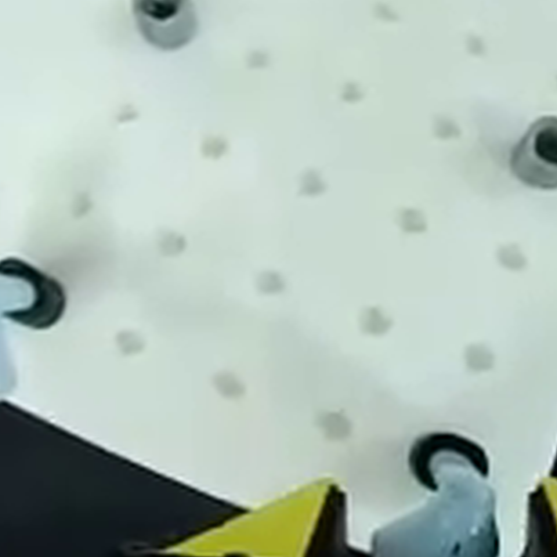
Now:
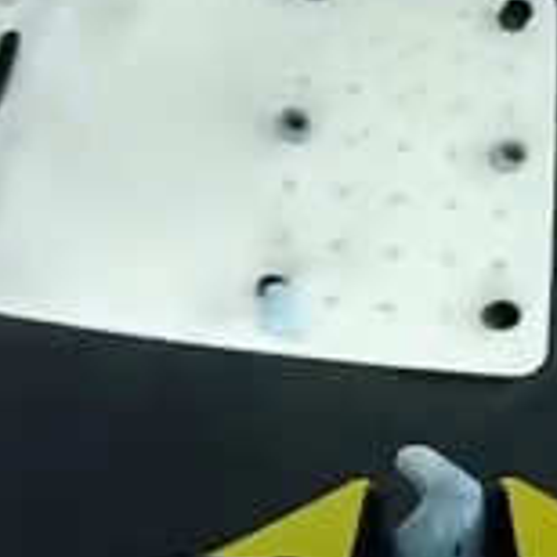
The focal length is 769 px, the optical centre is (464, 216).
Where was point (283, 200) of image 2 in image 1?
[107, 140]
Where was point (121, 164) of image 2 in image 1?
out of view
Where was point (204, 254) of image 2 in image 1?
out of view
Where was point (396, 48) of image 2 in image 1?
out of view
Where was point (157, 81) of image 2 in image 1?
out of view
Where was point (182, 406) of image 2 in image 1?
out of view
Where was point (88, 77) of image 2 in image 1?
out of view
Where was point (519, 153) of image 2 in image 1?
out of view
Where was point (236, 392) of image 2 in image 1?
out of view
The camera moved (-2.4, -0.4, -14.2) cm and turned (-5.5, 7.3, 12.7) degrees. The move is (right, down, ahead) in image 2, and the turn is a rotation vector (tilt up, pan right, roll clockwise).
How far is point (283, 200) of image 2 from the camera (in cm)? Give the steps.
In image 1: (107, 140)
Lens distortion: too large to triangulate
Depth ~ 26.6 cm
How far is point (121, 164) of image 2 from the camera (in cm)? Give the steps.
In image 1: out of view, so can't triangulate
Depth ~ 25.3 cm
